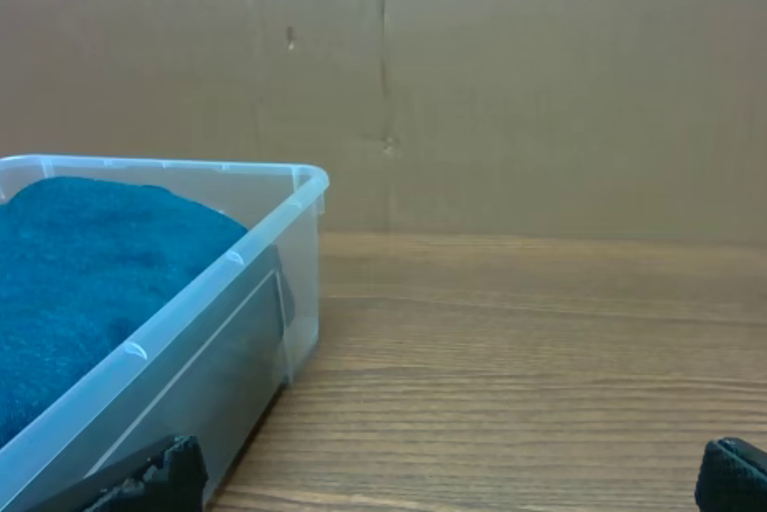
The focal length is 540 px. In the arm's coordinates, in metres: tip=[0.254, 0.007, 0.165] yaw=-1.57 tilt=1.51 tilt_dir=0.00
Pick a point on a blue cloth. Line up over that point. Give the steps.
Blue cloth: at (56, 265)
Where the gripper would land: below the picture
Gap right in the picture ~ -0.224 m
Gap up in the picture ~ 0.198 m
Picture right, in the arm's axes = (cos(yaw), sin(yaw)) = (cos(-1.57), sin(-1.57)) = (0.001, -1.000)
Picture up, in the arm's axes = (-sin(yaw), cos(yaw)) = (1.000, 0.001)
Move = gap right * picture right + gap up * picture up = -0.224 * (0.001, -1.000) + 0.198 * (1.000, 0.001) = (0.198, 0.224) m
Target = tip + move = (0.254, 0.007) + (0.198, 0.224) = (0.452, 0.231) m
Length of the move = sqrt(0.198**2 + 0.224**2) = 0.299 m
Lined up already (within 0.02 m)? 0.299 >= 0.02, so no
